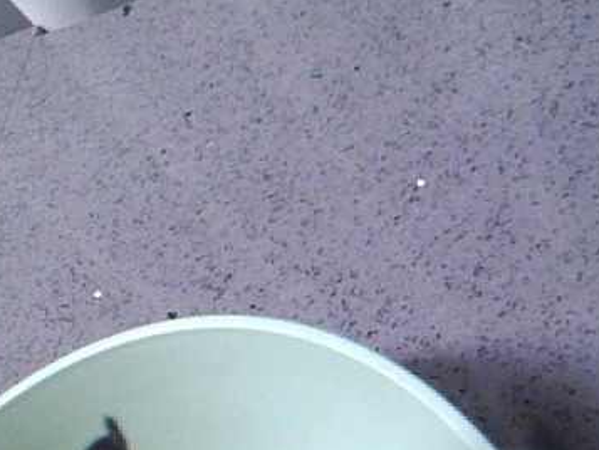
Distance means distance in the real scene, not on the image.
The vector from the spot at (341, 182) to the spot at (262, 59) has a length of 0.106 m.
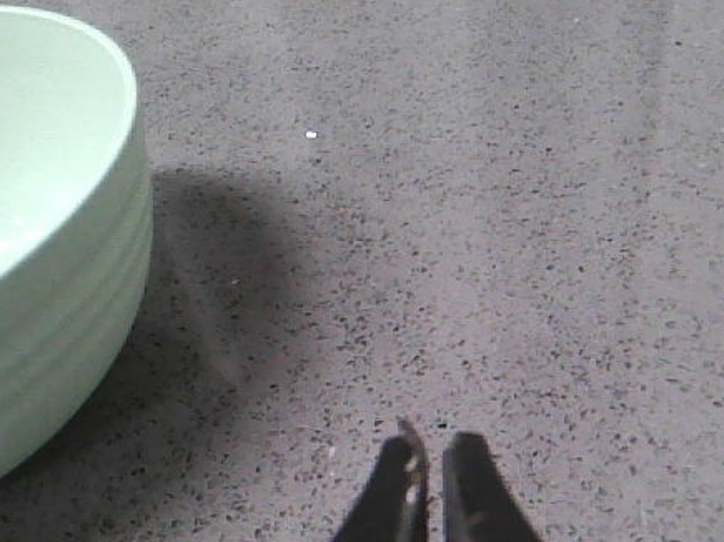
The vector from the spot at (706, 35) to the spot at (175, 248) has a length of 0.284 m.
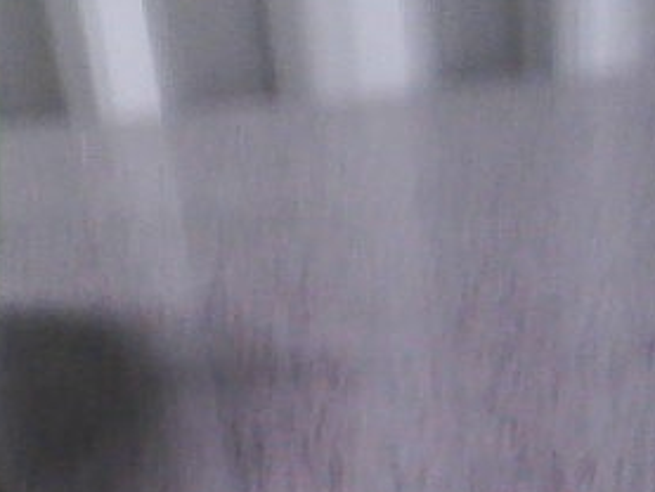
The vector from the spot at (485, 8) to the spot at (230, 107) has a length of 0.155 m.
